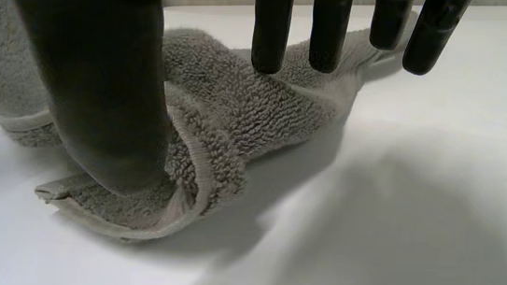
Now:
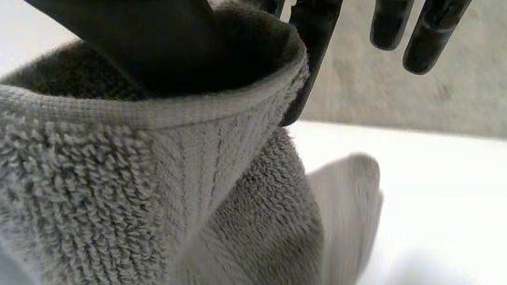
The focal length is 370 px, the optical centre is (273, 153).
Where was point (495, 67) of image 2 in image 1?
out of view
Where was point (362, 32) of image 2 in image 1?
out of view
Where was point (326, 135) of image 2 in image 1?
[363, 14]
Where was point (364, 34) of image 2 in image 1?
out of view
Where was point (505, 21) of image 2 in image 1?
out of view
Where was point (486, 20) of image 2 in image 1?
out of view
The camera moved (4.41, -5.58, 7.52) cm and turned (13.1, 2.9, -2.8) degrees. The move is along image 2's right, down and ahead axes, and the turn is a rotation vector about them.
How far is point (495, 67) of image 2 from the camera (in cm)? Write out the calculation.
In image 1: out of view, so can't triangulate
Estimated depth ≈ 57.5 cm
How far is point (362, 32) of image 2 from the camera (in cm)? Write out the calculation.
In image 1: out of view, so can't triangulate
Estimated depth ≈ 65.9 cm
